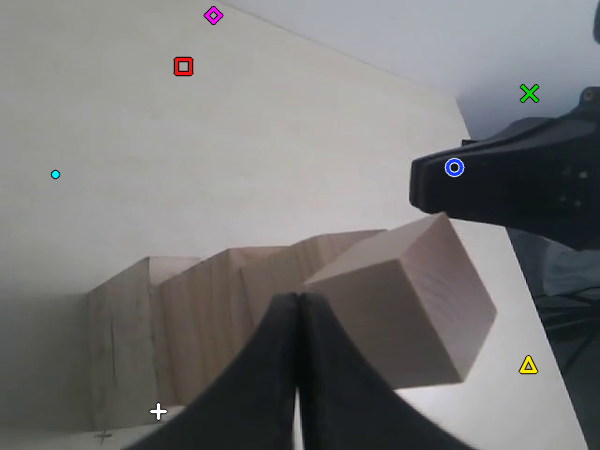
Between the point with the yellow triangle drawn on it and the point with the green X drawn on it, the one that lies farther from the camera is the point with the green X drawn on it.
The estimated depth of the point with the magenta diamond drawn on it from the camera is 48.5 cm.
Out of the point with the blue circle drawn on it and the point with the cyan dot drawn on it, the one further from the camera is the point with the cyan dot drawn on it.
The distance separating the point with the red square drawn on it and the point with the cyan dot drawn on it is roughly 17.0 cm.
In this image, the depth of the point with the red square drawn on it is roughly 42.7 cm.
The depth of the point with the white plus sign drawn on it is 21.8 cm.
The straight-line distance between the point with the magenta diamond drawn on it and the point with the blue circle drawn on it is 37.7 cm.
